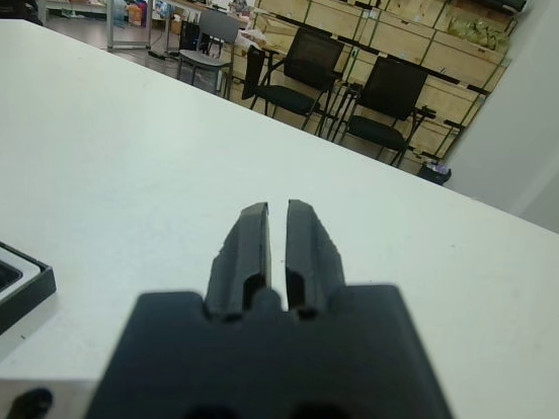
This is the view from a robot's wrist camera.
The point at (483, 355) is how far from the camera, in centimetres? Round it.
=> 25 cm
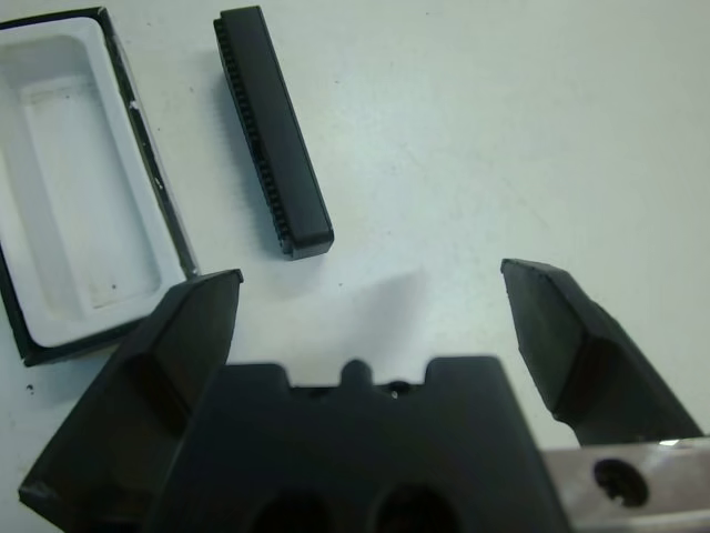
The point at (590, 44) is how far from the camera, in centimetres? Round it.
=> 21 cm
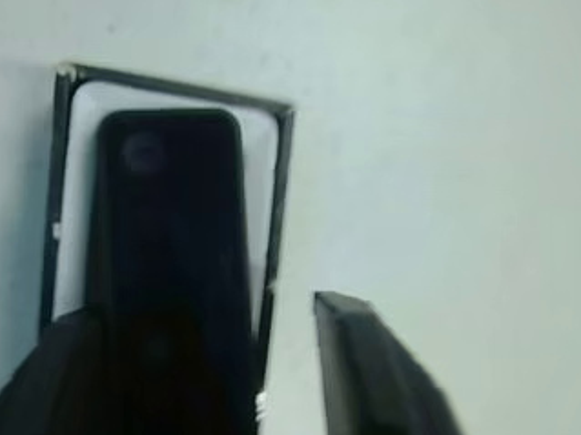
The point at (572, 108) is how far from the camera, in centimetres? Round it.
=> 19 cm
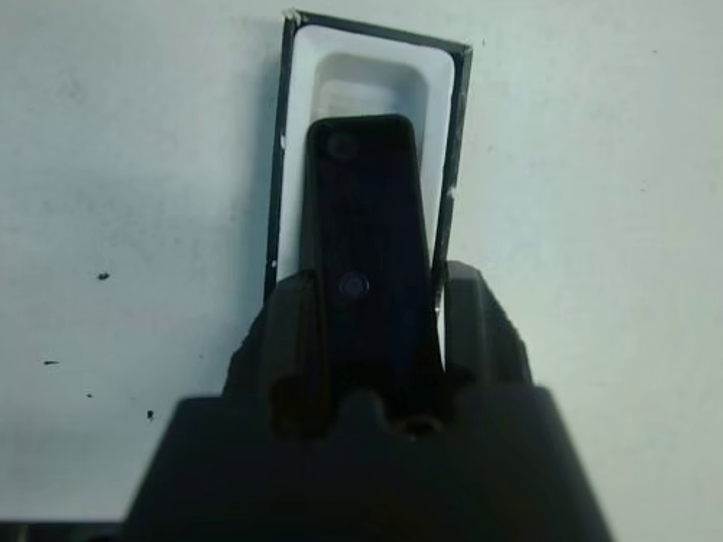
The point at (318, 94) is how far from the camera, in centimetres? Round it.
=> 12 cm
